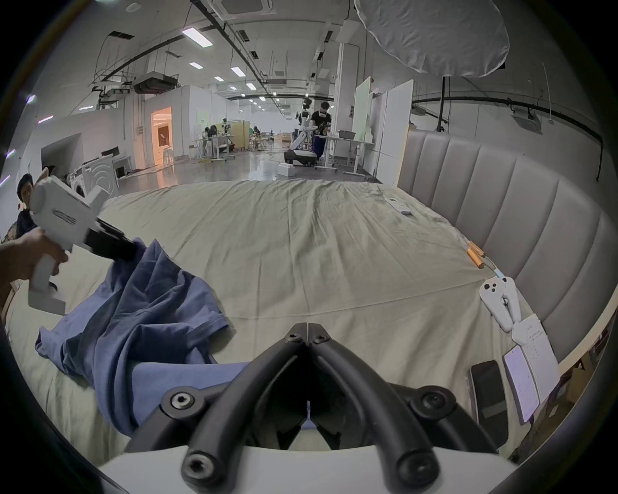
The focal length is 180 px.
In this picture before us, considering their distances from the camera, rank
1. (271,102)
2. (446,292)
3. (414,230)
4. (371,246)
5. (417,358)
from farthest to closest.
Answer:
(271,102) > (414,230) > (371,246) > (446,292) > (417,358)

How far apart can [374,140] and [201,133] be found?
19.852ft

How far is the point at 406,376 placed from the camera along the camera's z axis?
0.559 feet

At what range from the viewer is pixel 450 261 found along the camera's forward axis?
1.230 feet

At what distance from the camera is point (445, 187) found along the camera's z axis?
562 mm

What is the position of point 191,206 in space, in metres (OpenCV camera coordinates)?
(-0.411, -0.141, 0.541)

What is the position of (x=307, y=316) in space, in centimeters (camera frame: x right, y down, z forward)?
(-0.3, 9.8, 24.7)

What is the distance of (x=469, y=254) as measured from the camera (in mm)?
403

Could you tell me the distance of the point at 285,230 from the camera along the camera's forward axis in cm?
44.1

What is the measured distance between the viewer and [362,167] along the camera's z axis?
3.837 meters

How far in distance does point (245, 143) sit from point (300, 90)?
9.632ft

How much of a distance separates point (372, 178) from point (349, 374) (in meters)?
3.654

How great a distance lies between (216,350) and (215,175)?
3833 mm

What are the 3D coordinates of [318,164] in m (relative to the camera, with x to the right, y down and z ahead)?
(0.214, -1.884, 3.880)

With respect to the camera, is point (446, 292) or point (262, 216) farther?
point (262, 216)

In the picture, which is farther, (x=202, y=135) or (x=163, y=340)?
(x=202, y=135)

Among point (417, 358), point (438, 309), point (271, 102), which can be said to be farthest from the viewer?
point (271, 102)

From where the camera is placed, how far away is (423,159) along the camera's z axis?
666 mm

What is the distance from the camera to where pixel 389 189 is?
33.27 inches

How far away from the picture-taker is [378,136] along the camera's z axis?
2.877 m

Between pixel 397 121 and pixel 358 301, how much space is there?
9.657 feet

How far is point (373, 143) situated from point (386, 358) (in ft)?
12.487

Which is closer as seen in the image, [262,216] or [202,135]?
[262,216]
